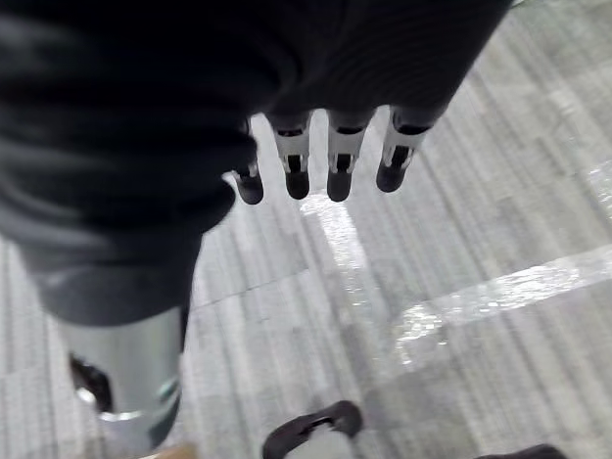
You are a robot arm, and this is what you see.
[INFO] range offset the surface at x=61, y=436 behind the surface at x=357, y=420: 5.7in
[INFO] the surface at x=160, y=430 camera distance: 4.7in
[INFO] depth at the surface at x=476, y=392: 20.8in
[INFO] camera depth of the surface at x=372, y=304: 23.5in
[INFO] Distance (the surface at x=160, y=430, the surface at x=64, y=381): 33.8in
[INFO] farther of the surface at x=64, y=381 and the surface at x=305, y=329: the surface at x=64, y=381
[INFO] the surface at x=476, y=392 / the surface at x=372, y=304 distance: 8.7in
